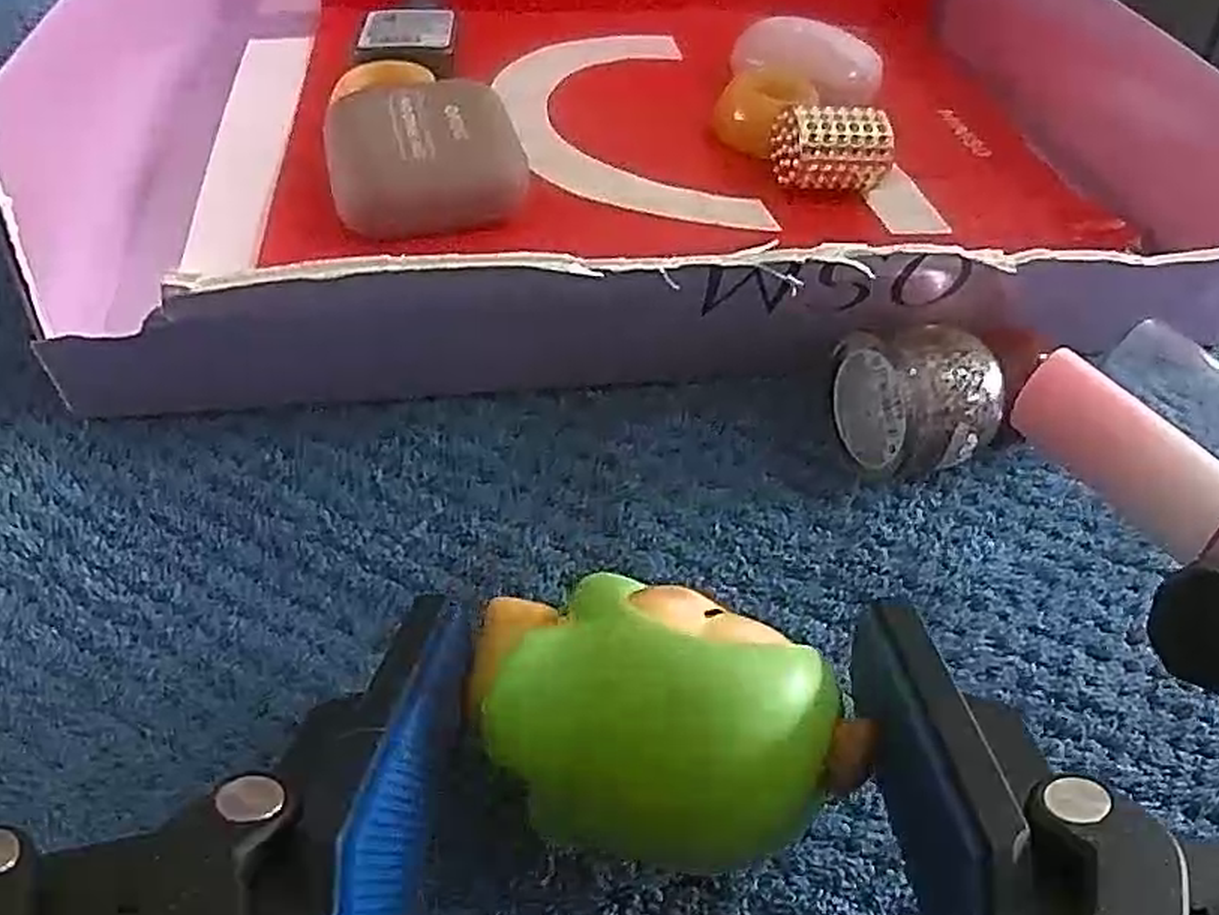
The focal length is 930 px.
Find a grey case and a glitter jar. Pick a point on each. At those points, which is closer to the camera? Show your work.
Grey case: pixel (428, 162), depth ≈ 20.9 cm
Glitter jar: pixel (915, 402), depth ≈ 17.0 cm
Comparison: 17.0 < 20.9
Answer: glitter jar
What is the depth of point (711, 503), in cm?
17.1
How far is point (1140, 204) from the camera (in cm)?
28.0
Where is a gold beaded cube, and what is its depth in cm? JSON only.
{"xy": [828, 150], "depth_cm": 25.3}
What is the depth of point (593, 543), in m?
0.159
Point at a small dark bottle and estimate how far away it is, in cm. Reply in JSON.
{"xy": [408, 27], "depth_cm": 27.1}
